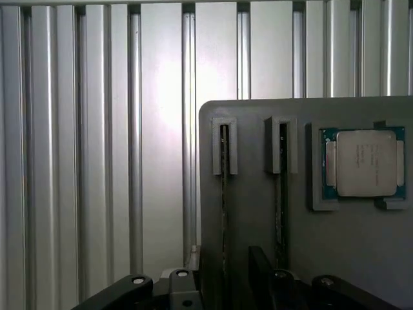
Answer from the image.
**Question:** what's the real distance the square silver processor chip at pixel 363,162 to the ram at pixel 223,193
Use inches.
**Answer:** 3.6

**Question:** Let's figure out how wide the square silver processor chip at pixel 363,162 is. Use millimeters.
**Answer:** 38

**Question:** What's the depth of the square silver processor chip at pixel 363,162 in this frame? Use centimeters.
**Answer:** 16.0

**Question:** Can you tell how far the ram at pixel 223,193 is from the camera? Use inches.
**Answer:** 6.6

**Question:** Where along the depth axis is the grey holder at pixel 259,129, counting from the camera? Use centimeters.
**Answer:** 17.5

